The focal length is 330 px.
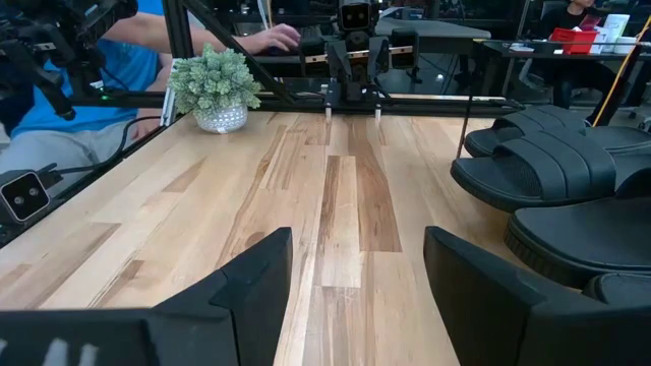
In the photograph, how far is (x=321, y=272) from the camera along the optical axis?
30.9cm

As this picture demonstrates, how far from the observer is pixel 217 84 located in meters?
0.530

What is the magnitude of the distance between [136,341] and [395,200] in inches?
15.70

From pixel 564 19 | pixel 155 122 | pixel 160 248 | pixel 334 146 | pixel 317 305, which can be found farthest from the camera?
pixel 564 19

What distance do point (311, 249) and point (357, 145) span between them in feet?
0.901

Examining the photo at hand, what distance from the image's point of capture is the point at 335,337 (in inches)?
9.92

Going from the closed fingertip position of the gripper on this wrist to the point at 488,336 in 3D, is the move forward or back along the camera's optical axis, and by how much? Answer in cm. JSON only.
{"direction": "back", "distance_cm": 3.8}

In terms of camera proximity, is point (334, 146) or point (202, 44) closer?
point (334, 146)

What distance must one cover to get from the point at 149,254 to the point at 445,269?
31.9 centimetres

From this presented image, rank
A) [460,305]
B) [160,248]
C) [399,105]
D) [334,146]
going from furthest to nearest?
[399,105]
[334,146]
[160,248]
[460,305]

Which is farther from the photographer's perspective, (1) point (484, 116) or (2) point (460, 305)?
(1) point (484, 116)

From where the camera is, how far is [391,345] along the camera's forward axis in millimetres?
247

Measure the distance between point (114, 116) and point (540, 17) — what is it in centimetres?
370.6

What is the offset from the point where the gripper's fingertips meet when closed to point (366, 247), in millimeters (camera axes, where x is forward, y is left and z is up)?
(233, -25, -47)

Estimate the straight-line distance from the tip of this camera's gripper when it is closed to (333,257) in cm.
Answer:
22.5

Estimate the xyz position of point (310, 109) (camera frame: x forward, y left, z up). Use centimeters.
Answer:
(73.0, 4.8, 16.7)

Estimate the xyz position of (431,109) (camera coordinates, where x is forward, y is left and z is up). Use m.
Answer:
(0.728, -0.219, 0.167)

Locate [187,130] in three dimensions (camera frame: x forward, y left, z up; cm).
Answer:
(61.9, 27.3, 10.2)

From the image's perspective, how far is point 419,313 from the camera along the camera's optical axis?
0.893 feet

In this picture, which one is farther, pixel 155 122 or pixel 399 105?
pixel 399 105

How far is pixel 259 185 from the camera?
0.448 m

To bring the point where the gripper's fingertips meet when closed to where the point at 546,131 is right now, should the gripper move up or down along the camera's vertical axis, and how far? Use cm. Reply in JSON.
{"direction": "up", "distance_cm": 7.4}

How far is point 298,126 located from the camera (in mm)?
649

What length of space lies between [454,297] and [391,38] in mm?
508

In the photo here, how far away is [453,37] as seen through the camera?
971 millimetres

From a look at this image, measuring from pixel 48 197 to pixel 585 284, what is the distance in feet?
1.750

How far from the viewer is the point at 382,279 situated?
0.305 meters
